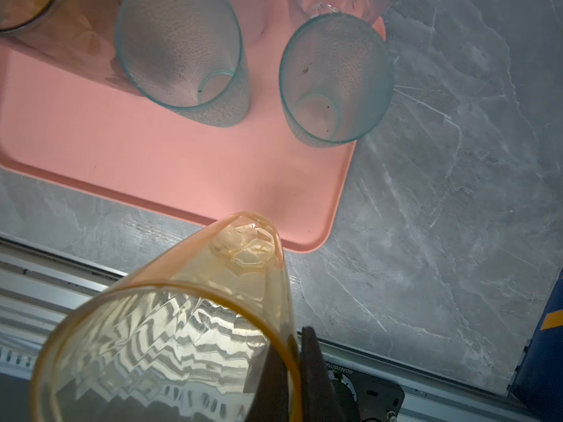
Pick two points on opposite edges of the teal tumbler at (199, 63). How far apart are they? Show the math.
True span ~ 7.9 cm
Opposite edges: (120, 63), (246, 63)
Span in the image = 246 - 120 = 126 px
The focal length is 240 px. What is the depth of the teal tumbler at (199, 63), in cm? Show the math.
Depth = focal length * true span / span in the image = 240 * 7.9 / 126 = 15.0 cm
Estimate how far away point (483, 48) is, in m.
0.283
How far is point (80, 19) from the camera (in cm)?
13.9
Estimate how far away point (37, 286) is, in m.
0.279
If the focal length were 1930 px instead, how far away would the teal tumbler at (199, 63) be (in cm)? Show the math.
Depth = focal length * true span / span in the image = 1930 * 7.9 / 126 = 121.0 cm
